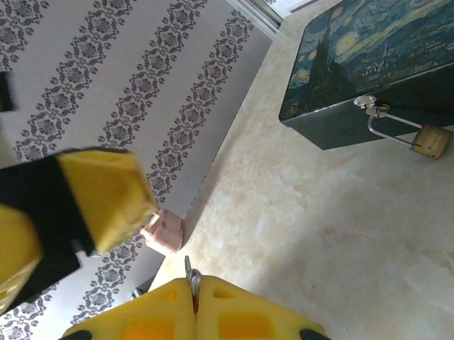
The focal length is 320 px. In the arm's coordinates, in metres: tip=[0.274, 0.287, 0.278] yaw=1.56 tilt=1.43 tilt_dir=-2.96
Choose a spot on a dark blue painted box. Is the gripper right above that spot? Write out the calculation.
Dark blue painted box: pixel (372, 64)
Going straight down, the gripper lands: right of the image
Error right in the image ~ 0.082 m (measured in the arm's xy plane; from this camera angle, the point appears left of the landing spot)
Error up in the image ~ 0.278 m
Image right, in the arm's axes = (cos(yaw), sin(yaw)) = (cos(1.56), sin(1.56)) = (0.011, 1.000)
Image up, in the arm's axes = (-sin(yaw), cos(yaw)) = (-1.000, 0.011)
Move = error right * image right + error up * image up = 0.082 * (0.011, 1.000) + 0.278 * (-1.000, 0.011) = (-0.277, 0.085) m
Target = tip + move = (0.274, 0.287) + (-0.277, 0.085) = (-0.003, 0.372) m
Length of the move = sqrt((-0.277)**2 + 0.085**2) = 0.290 m
Lined up (within 0.02 m)? 0.290 >= 0.02, so no
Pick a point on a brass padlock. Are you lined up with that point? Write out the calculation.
Brass padlock: pixel (429, 141)
Going straight down, the gripper lands: right of the image
Error right in the image ~ 0.068 m (measured in the arm's xy plane; from this camera angle, the point appears left of the landing spot)
Error up in the image ~ 0.212 m
Image right, in the arm's axes = (cos(yaw), sin(yaw)) = (cos(1.56), sin(1.56)) = (0.011, 1.000)
Image up, in the arm's axes = (-sin(yaw), cos(yaw)) = (-1.000, 0.011)
Move = error right * image right + error up * image up = 0.068 * (0.011, 1.000) + 0.212 * (-1.000, 0.011) = (-0.211, 0.070) m
Target = tip + move = (0.274, 0.287) + (-0.211, 0.070) = (0.063, 0.357) m
Length of the move = sqrt((-0.211)**2 + 0.070**2) = 0.222 m
Lined up (within 0.02 m)? 0.222 >= 0.02, so no
